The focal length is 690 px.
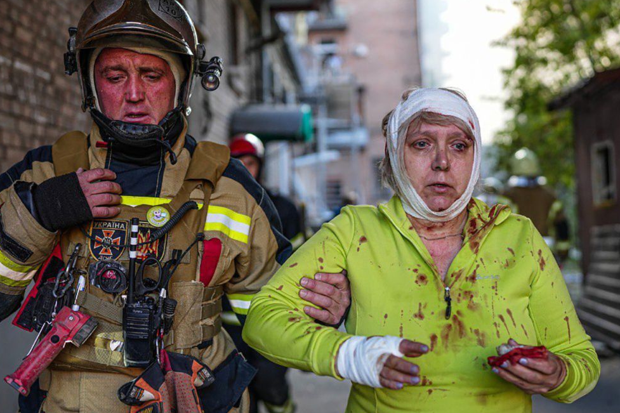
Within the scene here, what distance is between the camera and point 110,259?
7.07 ft

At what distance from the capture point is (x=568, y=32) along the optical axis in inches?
557

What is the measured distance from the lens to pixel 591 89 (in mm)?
10692

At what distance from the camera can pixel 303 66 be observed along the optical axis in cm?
2409

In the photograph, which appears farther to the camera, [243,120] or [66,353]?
[243,120]

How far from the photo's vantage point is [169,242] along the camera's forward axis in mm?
2226

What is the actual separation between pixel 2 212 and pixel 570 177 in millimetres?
20247

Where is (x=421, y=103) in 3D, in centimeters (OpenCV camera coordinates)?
(35, -33, 221)

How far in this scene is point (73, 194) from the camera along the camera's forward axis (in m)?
2.04

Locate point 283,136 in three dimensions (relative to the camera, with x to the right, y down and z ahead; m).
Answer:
(-0.40, -1.06, 10.60)

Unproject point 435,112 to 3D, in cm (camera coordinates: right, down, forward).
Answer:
(39, -29, 219)

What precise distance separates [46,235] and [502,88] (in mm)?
16960

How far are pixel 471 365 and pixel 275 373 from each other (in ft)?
9.82

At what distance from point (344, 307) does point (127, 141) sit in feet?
2.86

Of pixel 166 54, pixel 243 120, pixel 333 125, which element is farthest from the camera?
pixel 333 125

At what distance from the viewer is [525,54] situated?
1608cm

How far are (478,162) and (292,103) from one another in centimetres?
1932

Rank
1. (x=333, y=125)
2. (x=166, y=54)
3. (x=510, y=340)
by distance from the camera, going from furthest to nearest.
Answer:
(x=333, y=125) → (x=166, y=54) → (x=510, y=340)

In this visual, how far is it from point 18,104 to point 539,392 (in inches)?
161

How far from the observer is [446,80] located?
45022mm

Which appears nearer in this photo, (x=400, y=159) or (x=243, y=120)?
(x=400, y=159)

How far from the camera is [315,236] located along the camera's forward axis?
2.25 metres
